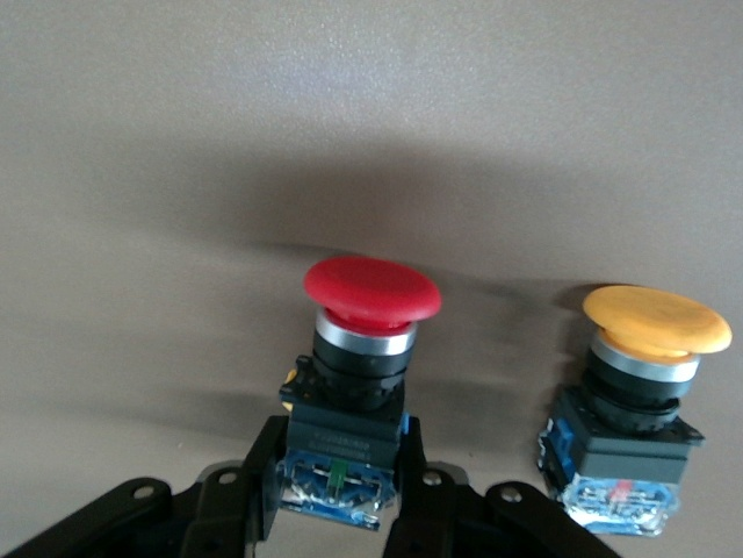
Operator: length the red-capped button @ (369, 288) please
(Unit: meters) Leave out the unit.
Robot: 0.039
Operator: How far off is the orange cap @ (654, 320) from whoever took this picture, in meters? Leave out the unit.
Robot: 0.131
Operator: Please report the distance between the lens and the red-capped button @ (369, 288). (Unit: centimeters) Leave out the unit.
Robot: 12.2
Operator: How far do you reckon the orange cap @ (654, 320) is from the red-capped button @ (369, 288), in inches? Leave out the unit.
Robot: 3.3
